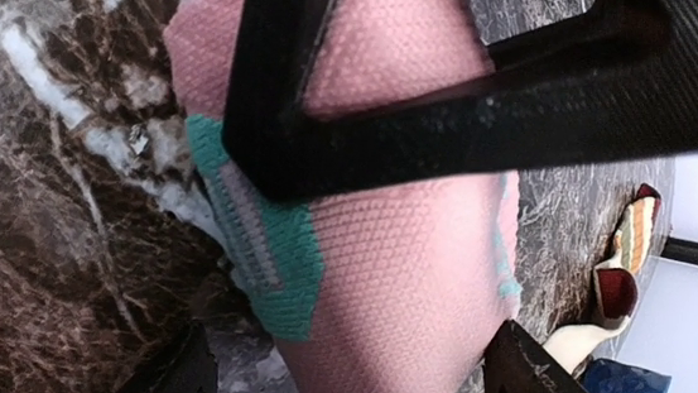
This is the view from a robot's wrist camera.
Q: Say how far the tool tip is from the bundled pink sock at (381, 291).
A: 4.0 centimetres.
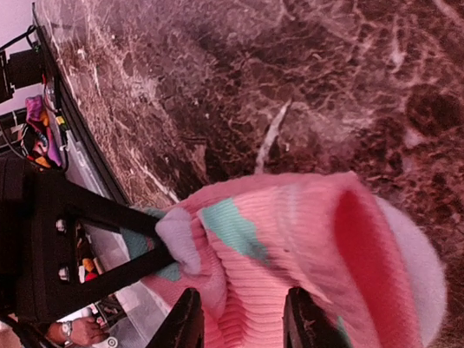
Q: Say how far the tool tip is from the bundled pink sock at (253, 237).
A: 2.7 centimetres.
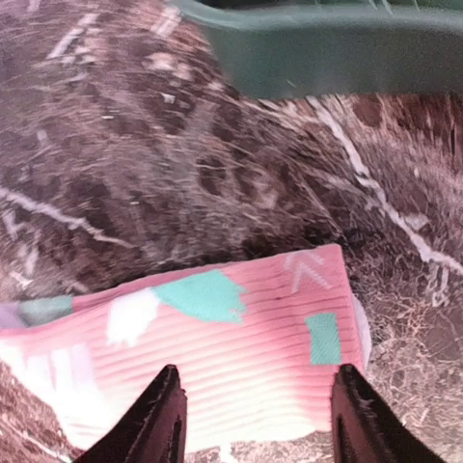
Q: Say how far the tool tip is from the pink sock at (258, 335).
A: 4.1 centimetres.
